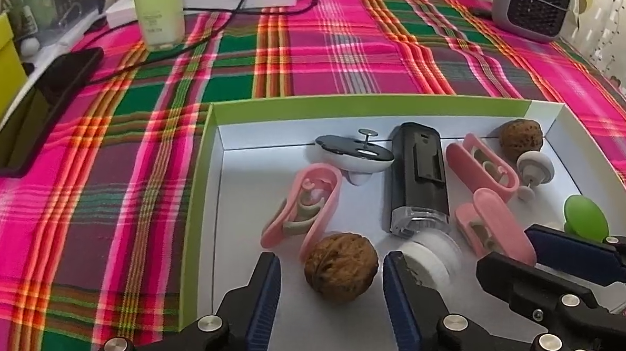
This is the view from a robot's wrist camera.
The brown wrinkled walnut has a width of 1.1 in.
Depth-wise, of the brown wrinkled walnut and the plaid-covered bench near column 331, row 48, the nearer is the brown wrinkled walnut.
